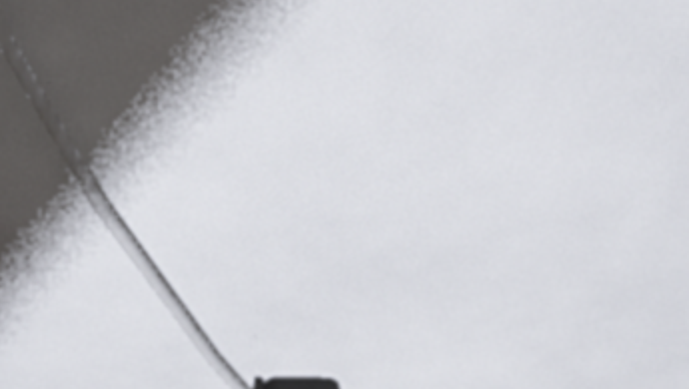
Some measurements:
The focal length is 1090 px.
Prompt: Does the spot at (26, 140) sit beyond the 10 cm mark from the camera? (yes/no)
Response: Yes.

Prompt: How far back from the lens is the spot at (198, 150)? In cm, please. Reply in plain English.
Response: The depth is 25.2 cm.

Prompt: The spot at (198, 150) and the spot at (26, 140): distance? In cm, please. Reply in plain English.
Response: Somewhere around 4.0 cm.

Prompt: Along the viewing direction, how far away is the spot at (328, 186)? In cm, please. Reply in plain English.
Response: That's 26.3 cm.

Prompt: How far back from the lens is the spot at (458, 208)? In cm, please. Reply in plain English.
Response: Somewhere near 27.2 cm.

Prompt: Not the pixel distance, the real one: how far is the spot at (458, 208) from the spot at (328, 186)? In cm, please. Reply in plain English.
Response: I'd say 3.3 cm.

